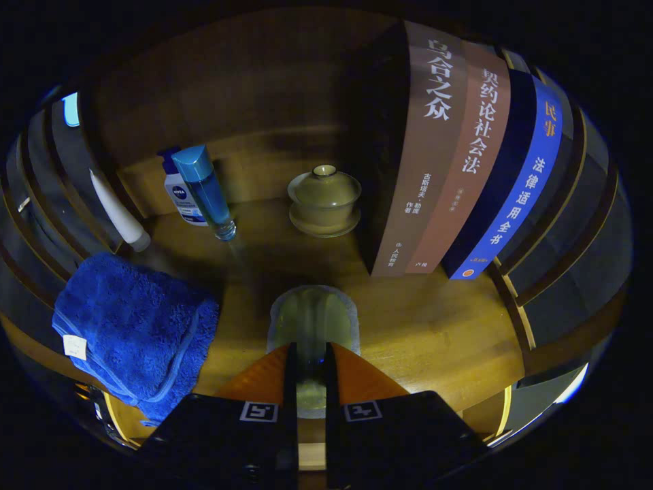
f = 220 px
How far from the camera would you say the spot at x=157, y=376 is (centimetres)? Around 10.3cm.
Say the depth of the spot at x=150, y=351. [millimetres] That's 110mm.
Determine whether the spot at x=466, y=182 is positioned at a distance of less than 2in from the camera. no
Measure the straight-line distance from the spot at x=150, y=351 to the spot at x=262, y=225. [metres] 0.220m or so.
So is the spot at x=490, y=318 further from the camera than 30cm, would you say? no
